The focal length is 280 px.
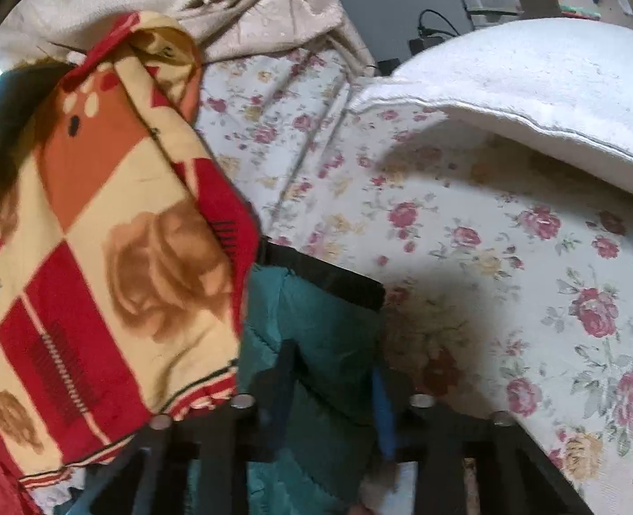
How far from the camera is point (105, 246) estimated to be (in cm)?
26.1

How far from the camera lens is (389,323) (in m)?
0.162

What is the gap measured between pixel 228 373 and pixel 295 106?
34.7cm

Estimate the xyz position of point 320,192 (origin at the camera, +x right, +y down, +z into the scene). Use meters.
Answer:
(0.003, -0.068, 0.283)

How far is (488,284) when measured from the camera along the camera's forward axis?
0.437 ft

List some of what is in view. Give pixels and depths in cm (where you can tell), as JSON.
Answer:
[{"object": "white pillow", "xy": [546, 91]}, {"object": "flowered bedspread", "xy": [479, 248], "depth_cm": 14.9}]

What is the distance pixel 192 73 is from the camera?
0.941 feet

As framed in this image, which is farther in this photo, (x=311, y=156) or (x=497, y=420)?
(x=311, y=156)

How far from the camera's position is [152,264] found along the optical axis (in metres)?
0.266

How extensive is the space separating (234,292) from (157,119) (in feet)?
0.734

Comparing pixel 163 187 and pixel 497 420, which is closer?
pixel 497 420

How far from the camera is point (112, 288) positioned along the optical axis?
0.265 meters

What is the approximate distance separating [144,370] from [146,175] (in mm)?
227

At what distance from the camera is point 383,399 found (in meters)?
0.081

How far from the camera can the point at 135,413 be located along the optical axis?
0.259m

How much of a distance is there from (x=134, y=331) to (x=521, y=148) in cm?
43.5

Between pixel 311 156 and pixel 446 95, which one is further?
pixel 311 156

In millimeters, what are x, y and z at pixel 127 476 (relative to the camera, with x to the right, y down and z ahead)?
(-52, 57, 42)
